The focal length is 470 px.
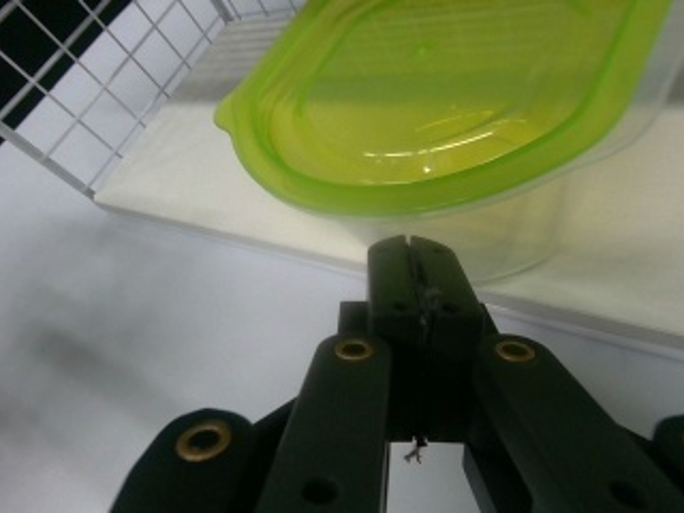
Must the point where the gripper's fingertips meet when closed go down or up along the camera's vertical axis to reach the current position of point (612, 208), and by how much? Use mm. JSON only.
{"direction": "up", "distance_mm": 21}

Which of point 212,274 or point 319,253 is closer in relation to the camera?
point 319,253

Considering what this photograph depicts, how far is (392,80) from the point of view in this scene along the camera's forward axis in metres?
0.20

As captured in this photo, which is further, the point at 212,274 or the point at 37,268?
the point at 37,268

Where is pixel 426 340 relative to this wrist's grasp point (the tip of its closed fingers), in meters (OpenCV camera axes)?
(0.001, 0.008, -0.034)

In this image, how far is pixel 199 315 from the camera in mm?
204

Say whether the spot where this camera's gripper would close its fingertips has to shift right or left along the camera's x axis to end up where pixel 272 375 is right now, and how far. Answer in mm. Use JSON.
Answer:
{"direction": "left", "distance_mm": 39}

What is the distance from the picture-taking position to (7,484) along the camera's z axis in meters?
0.20

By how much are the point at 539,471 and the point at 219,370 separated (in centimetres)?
15.1

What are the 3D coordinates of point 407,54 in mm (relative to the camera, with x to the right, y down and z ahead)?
(30, -92, 211)

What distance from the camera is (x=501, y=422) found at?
0.06 metres

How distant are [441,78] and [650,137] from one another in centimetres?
8.4

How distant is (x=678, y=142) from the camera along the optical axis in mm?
138

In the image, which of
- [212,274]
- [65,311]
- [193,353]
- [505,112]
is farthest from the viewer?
[65,311]

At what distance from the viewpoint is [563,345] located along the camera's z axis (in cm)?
13.5

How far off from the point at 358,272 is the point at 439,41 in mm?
114

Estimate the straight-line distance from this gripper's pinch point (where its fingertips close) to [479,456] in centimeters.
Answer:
4.8

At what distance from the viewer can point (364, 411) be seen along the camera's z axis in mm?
60

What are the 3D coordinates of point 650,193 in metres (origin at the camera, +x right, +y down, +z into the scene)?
(0.092, -0.019, 0.133)

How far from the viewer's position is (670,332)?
0.11m

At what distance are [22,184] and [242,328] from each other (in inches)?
10.39

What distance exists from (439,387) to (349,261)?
0.314ft

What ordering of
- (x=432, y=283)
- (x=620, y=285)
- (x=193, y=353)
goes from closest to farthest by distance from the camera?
(x=432, y=283) → (x=620, y=285) → (x=193, y=353)

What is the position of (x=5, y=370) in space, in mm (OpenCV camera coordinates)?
(-170, 58, 240)

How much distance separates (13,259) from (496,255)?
29.4cm

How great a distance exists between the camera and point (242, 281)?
205mm

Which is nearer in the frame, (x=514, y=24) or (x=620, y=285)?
(x=620, y=285)
